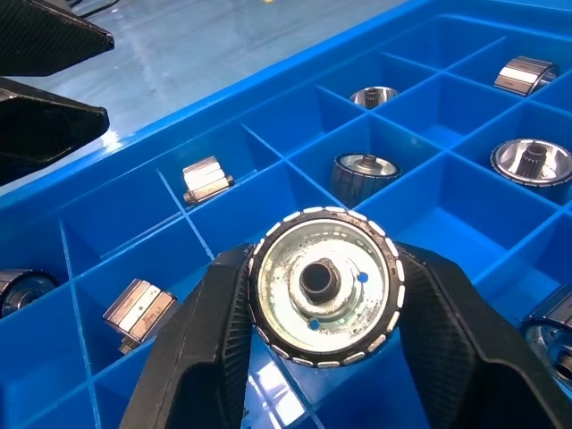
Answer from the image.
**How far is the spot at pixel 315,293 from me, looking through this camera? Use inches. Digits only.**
3.2

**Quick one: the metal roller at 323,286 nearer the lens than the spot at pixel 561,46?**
yes

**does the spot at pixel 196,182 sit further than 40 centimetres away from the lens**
no

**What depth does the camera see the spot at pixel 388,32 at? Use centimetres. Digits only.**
21.8

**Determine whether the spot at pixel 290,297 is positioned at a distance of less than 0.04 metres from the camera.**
no

